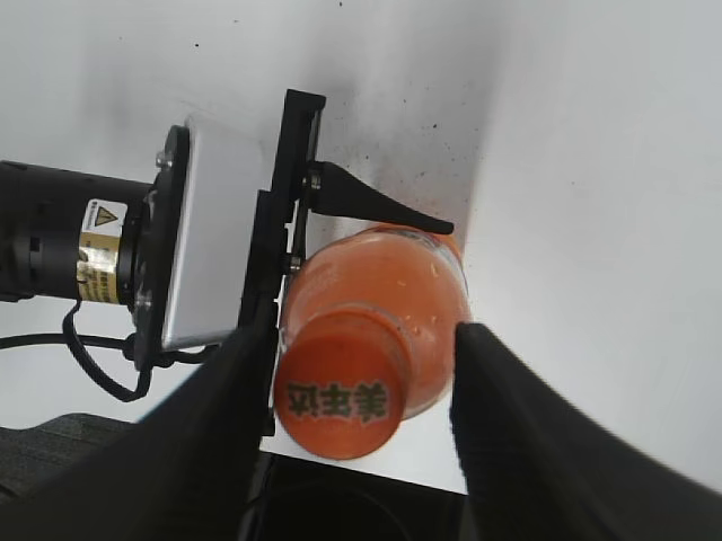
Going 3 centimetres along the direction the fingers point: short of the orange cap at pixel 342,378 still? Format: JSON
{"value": false}
